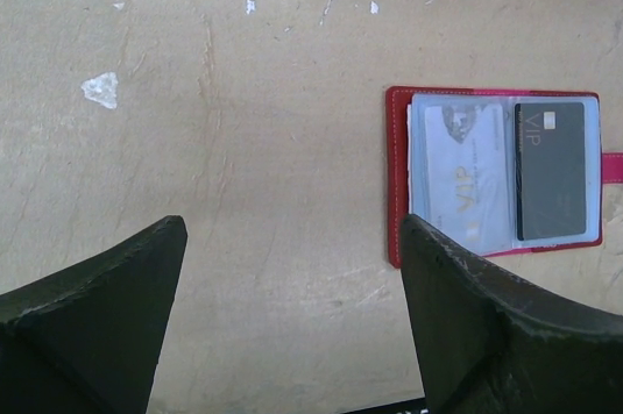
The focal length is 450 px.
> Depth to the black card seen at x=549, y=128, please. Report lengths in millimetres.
285 mm
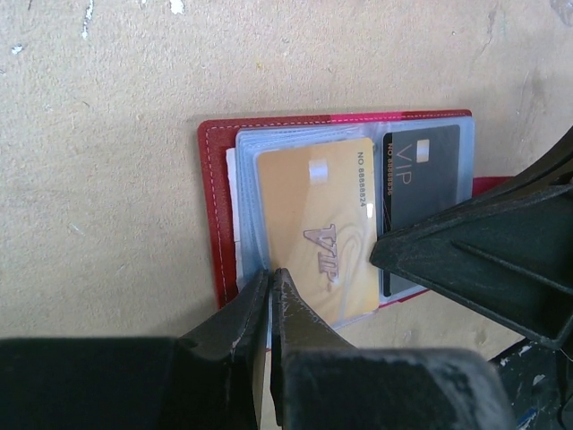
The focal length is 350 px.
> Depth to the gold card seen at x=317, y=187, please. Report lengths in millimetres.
151 mm
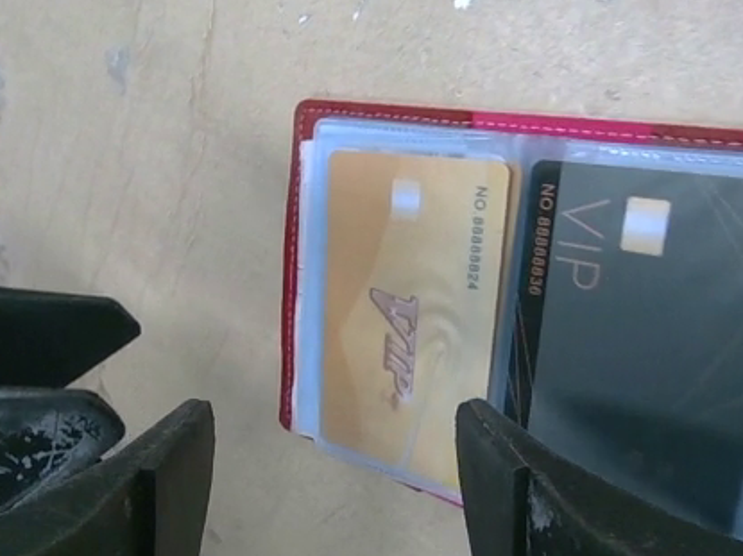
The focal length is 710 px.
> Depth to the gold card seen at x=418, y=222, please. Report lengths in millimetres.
178 mm
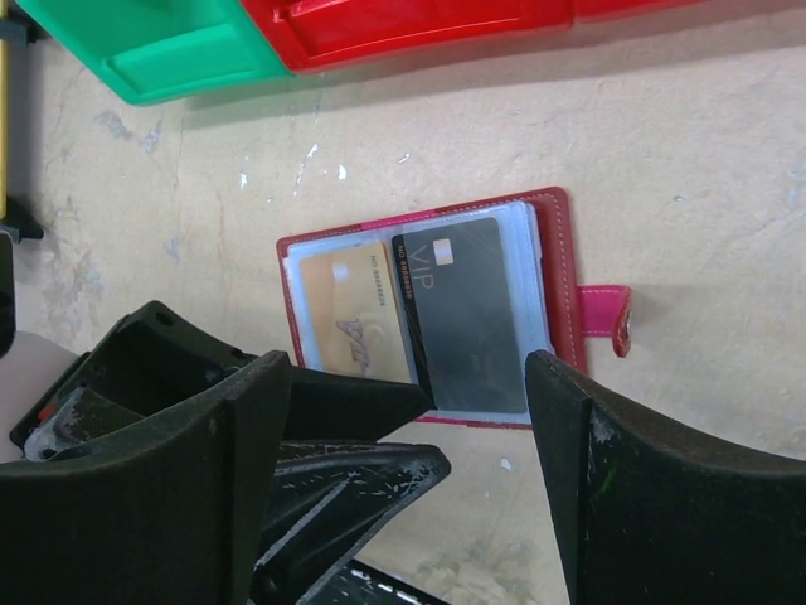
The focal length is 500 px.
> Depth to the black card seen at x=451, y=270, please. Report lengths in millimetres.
217 mm
